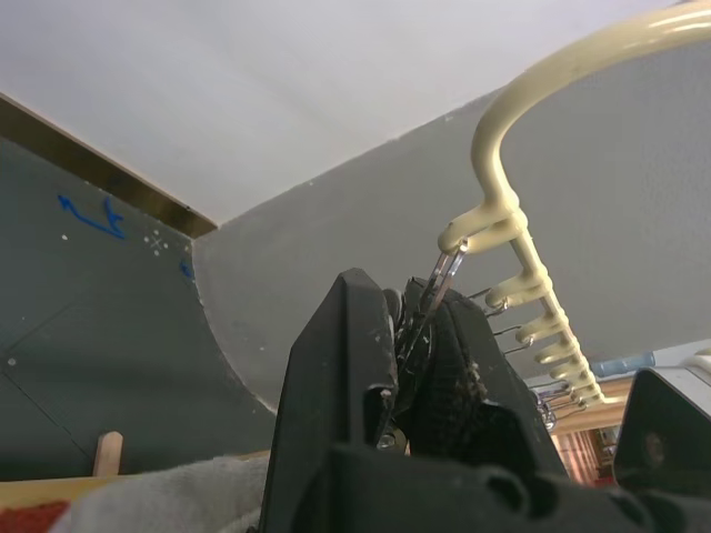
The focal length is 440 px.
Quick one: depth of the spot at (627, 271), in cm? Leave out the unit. 67.5
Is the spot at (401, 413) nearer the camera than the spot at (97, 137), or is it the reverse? spot at (401, 413)
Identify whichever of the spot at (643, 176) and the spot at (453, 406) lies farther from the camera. spot at (643, 176)
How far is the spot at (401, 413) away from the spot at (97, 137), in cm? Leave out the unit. 95.4
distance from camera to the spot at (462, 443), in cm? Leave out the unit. 6.7
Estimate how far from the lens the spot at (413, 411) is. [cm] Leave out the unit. 7.8
